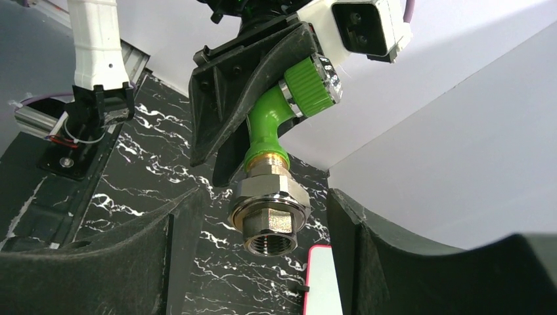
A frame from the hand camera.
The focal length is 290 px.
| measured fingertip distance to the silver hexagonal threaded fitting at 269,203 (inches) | 0.7 |
